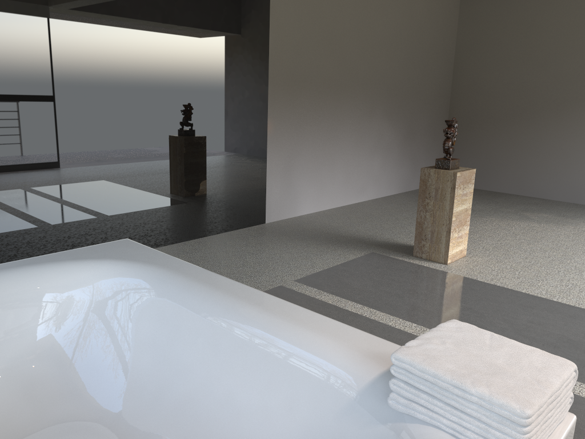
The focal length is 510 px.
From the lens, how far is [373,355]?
1398 mm

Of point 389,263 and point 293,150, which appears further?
point 293,150

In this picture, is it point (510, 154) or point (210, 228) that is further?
point (510, 154)

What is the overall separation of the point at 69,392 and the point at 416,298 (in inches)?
80.0

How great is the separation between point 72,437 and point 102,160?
7.13 ft

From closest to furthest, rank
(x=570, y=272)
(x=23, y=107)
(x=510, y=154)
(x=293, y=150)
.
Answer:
(x=23, y=107), (x=570, y=272), (x=293, y=150), (x=510, y=154)

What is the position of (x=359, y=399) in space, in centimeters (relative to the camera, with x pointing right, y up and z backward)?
(17, -48, -131)

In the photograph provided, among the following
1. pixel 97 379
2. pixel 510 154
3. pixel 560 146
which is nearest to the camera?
pixel 97 379

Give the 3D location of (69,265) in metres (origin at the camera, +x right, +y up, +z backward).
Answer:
(-0.90, -0.21, -2.05)

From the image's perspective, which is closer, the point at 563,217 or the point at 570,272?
the point at 570,272

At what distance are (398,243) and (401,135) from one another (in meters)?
2.46

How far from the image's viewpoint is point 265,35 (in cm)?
441

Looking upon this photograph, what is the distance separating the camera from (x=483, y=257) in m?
4.00

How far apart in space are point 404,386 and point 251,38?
3721 millimetres

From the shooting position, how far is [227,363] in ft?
5.42

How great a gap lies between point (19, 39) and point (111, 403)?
2.27 meters

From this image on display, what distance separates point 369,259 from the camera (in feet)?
12.6

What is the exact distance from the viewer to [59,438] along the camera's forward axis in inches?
68.2

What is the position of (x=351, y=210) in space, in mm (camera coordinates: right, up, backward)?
(642, 41, -5502)

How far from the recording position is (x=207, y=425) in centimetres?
162

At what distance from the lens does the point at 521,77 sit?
21.4 ft

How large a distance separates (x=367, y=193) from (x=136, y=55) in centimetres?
331

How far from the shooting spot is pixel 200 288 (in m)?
1.85
